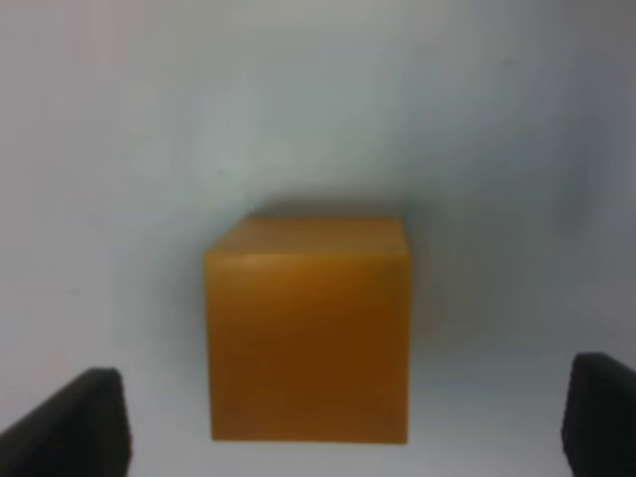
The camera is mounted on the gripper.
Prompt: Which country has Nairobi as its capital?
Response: Nairobi is the capital of Kenya.

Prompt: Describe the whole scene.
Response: A plain orange cube sits on a pale, greyish-white surface with soft shadows. Two dark, blurry gripper fingers show at the lower left and lower right edges. Nothing else is clearly visible.

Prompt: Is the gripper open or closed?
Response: The gripper is open, with its two fingers wide apart.

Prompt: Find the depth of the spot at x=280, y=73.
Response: About 14.3 cm.

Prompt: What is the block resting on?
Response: A pale, greyish-white surface

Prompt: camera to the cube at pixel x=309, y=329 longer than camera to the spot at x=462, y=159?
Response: Nope.

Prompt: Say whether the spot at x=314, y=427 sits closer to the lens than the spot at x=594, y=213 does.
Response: Yep.

